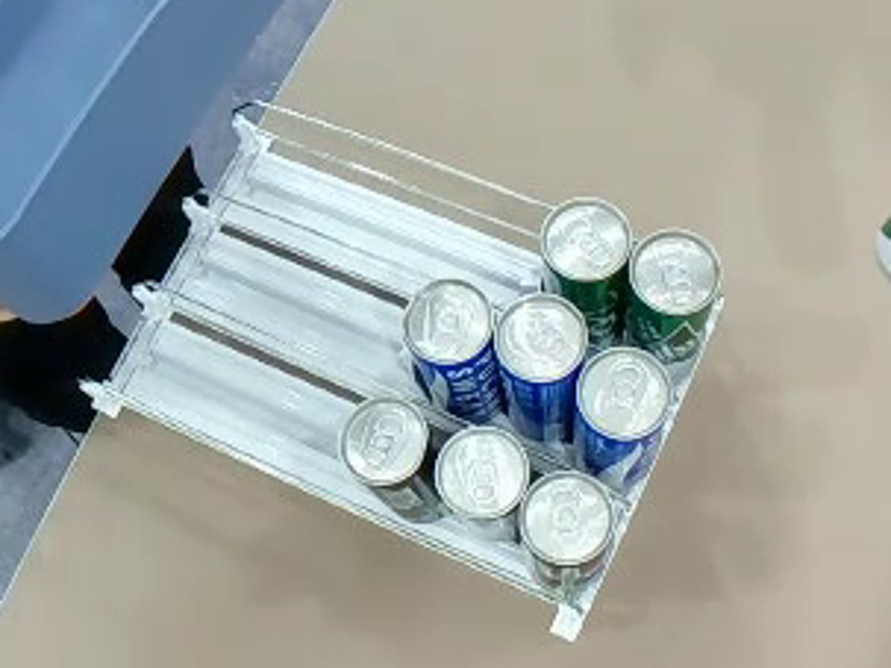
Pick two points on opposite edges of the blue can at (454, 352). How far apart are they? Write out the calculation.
Actual size ≈ 4.3 cm
Opposite edges: (413, 357), (492, 348)
Size in the image = sqrt((492 - 413)^2 + (357 - 348)^2) = 80 px
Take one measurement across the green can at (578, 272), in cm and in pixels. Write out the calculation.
Actual size ≈ 4.4 cm
Opposite edges: (545, 272), (624, 272)
Size in the image = 624 - 545 = 79 px
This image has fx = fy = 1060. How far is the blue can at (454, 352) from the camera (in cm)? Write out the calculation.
Distance = focal length * actual size / size in the image = 1060 * 4.3 / 80 = 57.0 cm
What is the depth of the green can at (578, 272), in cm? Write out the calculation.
Distance = focal length * actual size / size in the image = 1060 * 4.4 / 79 = 59.0 cm
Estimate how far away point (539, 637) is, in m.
0.670
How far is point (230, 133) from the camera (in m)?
1.877
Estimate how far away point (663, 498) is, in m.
0.681
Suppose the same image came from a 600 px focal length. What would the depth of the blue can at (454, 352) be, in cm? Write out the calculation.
Distance = focal length * actual size / size in the image = 600 * 4.3 / 80 = 32.2 cm
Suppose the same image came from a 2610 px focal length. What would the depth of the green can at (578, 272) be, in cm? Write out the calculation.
Distance = focal length * actual size / size in the image = 2610 * 4.4 / 79 = 145.4 cm
